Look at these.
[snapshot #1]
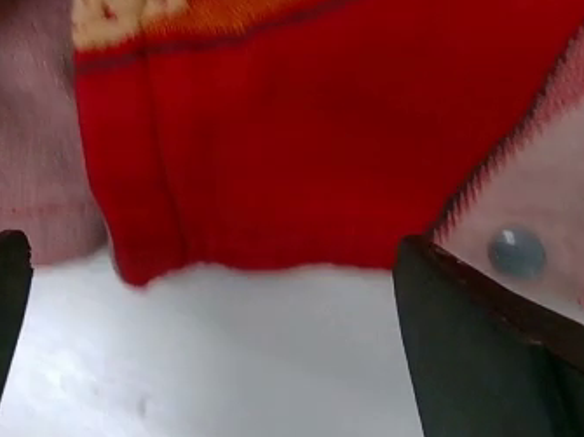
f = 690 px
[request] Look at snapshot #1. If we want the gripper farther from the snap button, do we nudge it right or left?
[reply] Left
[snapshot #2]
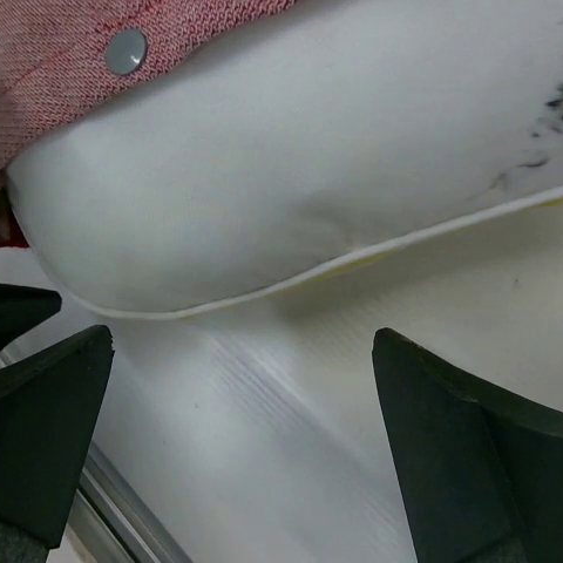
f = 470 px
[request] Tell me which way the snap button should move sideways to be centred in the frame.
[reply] Right
